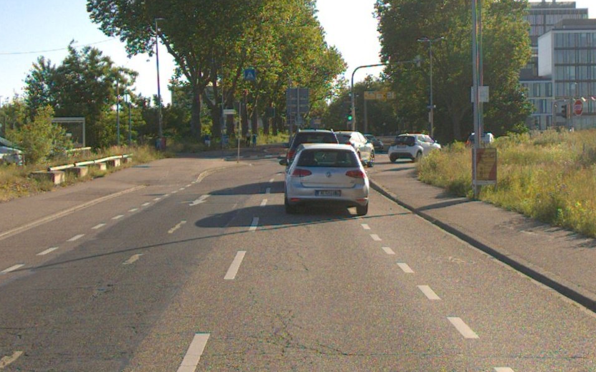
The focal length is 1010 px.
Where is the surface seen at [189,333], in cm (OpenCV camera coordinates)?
(-89, 115, 834)

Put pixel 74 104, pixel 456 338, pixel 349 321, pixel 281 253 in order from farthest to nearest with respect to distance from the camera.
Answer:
pixel 74 104 → pixel 281 253 → pixel 349 321 → pixel 456 338

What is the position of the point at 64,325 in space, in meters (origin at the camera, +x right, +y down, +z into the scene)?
(-2.04, 1.17, 8.96)

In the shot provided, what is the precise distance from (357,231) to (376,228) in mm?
887

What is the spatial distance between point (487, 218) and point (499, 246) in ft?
15.3

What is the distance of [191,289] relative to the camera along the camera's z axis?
1072cm

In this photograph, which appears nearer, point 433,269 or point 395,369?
point 395,369

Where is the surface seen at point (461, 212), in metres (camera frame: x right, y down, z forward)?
(3.59, 0.55, 22.07)

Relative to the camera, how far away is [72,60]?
63856 millimetres

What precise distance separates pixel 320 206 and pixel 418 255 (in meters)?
6.36

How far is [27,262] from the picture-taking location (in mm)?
14444

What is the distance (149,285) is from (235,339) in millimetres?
3372

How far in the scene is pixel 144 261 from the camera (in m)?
13.6

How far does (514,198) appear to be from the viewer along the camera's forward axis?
23.2 meters

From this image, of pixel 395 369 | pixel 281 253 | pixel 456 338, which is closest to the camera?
pixel 395 369

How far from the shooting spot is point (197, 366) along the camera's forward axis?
7125 millimetres

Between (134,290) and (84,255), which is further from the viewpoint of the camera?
(84,255)

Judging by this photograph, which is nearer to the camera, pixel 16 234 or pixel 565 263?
pixel 565 263

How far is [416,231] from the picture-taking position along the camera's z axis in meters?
18.1

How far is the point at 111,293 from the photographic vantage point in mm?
10684

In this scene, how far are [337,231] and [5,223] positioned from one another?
24.8 feet

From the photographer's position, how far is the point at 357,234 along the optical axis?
681 inches

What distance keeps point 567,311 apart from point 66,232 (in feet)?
38.8
